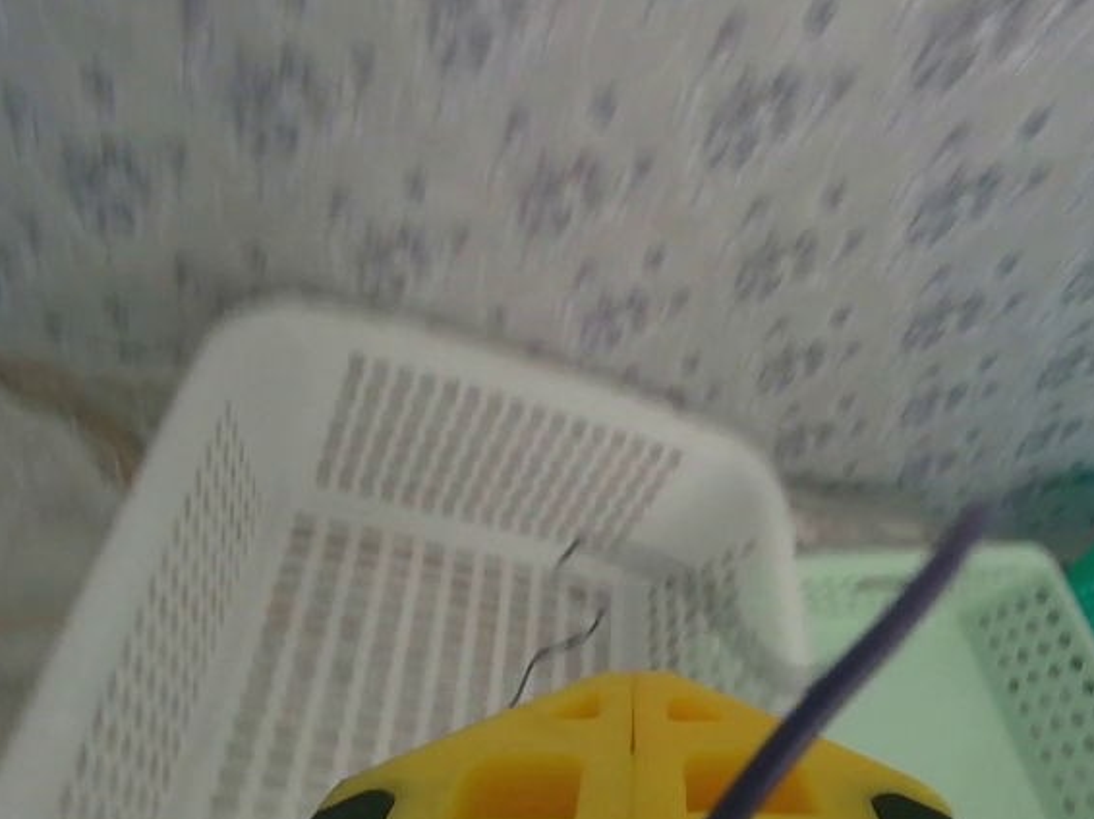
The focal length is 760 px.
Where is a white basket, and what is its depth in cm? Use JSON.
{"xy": [321, 590], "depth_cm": 35.2}
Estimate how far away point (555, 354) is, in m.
0.421
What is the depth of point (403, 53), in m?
0.275
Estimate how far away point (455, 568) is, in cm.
38.7
